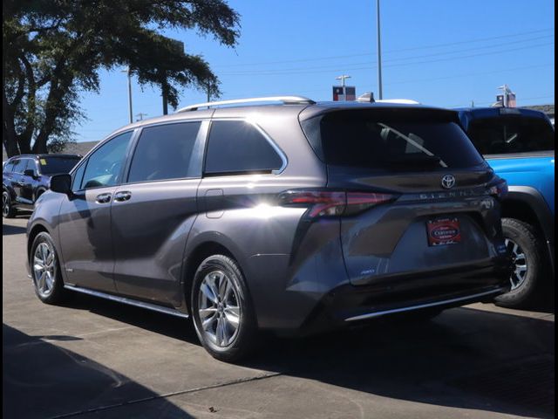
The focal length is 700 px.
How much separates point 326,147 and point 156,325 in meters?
2.64

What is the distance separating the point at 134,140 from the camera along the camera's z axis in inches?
242

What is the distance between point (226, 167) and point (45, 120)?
3074cm

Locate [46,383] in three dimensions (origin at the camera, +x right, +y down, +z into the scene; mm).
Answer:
(-1557, 1166, 4695)

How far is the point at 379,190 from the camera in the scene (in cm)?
448

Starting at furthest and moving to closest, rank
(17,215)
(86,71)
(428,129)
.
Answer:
1. (86,71)
2. (17,215)
3. (428,129)

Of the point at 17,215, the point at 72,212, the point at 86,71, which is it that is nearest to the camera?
the point at 72,212

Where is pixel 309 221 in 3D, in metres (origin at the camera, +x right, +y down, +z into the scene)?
(0.19, 0.07, 4.39)

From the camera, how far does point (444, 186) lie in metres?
4.75

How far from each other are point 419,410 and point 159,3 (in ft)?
106

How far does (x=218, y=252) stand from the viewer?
5.04m

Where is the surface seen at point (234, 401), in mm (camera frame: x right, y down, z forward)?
(-270, 1180, 4301)

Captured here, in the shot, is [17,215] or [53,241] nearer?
[53,241]

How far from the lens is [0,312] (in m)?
5.78

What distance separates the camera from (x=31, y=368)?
5035mm

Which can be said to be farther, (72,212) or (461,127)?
(72,212)

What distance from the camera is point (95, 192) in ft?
21.0

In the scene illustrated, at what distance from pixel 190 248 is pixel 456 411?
2.20m

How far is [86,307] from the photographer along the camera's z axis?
7.11 m

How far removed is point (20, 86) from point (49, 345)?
3176 centimetres

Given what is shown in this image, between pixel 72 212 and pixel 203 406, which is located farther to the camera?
pixel 72 212

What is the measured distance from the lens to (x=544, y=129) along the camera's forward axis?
7.52 m

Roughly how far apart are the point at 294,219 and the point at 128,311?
122 inches
